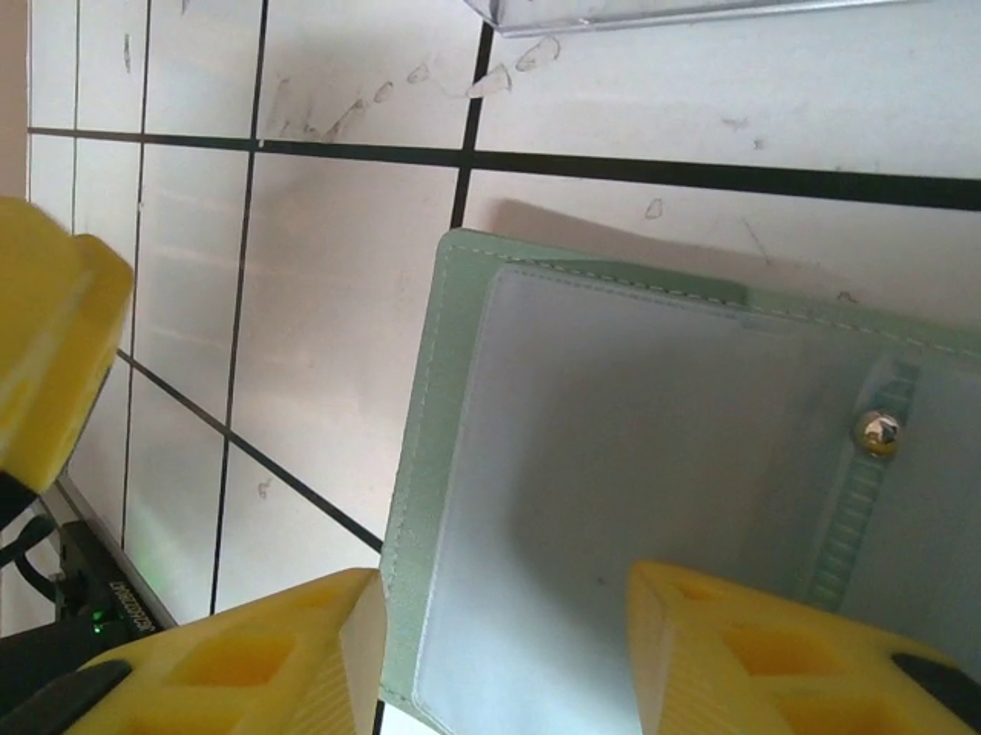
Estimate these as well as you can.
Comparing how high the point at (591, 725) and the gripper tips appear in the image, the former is lower.
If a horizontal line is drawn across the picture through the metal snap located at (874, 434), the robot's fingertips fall below it.
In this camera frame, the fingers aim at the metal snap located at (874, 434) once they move up.
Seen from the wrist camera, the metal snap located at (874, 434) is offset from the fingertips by 5 cm to the right.
